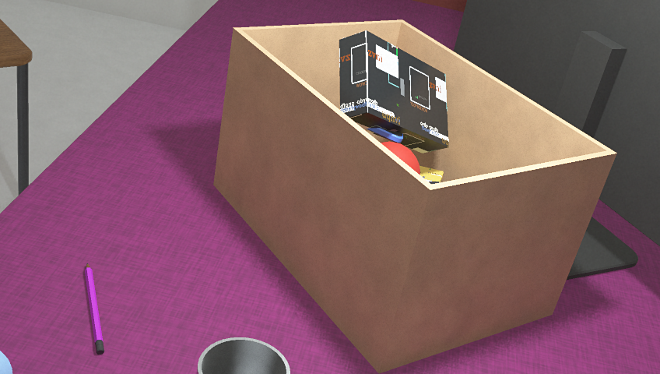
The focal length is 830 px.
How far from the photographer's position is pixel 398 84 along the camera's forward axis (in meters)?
0.962

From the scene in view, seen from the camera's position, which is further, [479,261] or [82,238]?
[82,238]

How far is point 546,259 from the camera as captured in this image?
0.910 meters

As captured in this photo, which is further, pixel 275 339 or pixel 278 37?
pixel 278 37

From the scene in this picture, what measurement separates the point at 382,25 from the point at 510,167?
0.874ft

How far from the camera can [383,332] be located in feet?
2.708

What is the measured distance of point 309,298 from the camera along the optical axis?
92.9 cm

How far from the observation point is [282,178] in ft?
3.105

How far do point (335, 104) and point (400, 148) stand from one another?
0.217 meters

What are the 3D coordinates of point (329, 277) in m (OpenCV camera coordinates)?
(0.000, 0.098, 0.894)

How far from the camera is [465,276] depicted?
83.9 cm

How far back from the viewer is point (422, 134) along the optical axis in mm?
986

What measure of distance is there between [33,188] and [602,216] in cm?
78.9

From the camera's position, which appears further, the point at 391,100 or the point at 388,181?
the point at 391,100

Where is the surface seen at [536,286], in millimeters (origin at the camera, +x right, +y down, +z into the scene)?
(231, 111, 929)

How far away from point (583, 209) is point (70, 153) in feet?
2.154

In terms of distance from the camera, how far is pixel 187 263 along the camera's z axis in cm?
94.3
